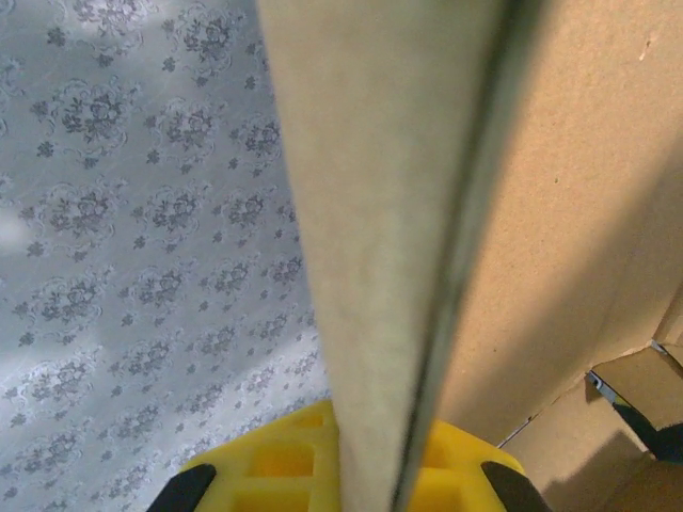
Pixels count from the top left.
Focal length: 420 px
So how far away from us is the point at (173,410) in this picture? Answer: Around 52.2 cm.
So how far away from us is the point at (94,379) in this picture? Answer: Around 43.7 cm.
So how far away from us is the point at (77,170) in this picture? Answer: Around 36.0 cm.
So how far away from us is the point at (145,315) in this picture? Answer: Around 45.2 cm.
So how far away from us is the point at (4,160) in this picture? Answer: Around 32.3 cm.
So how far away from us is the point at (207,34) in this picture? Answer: Around 39.4 cm.
